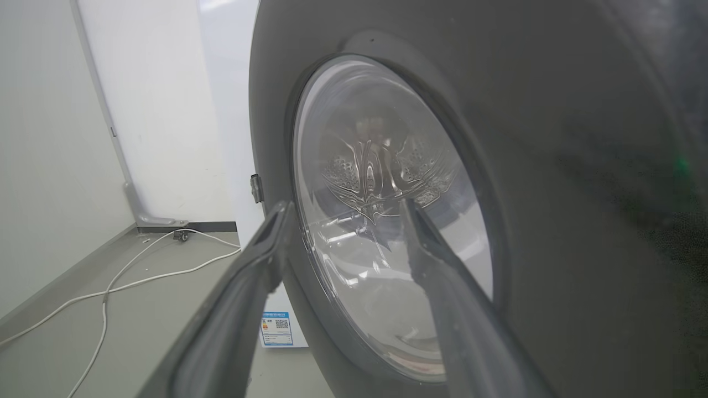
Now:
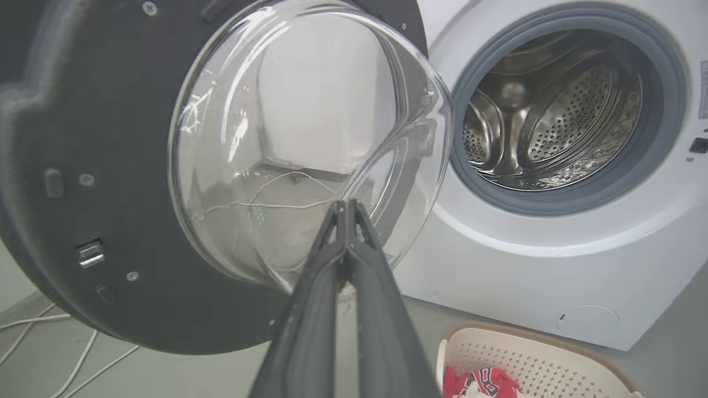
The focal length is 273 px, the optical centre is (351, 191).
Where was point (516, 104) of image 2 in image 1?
[381, 134]
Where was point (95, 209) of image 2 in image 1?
out of view
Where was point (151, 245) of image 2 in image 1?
out of view
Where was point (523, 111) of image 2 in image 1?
[388, 141]
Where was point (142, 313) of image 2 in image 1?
out of view
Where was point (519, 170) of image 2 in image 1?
[398, 192]
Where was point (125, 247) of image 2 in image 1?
out of view
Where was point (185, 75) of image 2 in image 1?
out of view
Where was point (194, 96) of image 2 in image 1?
out of view
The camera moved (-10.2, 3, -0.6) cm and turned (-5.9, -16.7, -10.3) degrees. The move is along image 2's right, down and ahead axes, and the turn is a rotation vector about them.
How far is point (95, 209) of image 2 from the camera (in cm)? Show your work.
In image 1: out of view, so can't triangulate
Depth by eye ≈ 15.4 cm
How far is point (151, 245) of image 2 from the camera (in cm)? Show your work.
In image 1: out of view, so can't triangulate
Depth by eye ≈ 18.2 cm
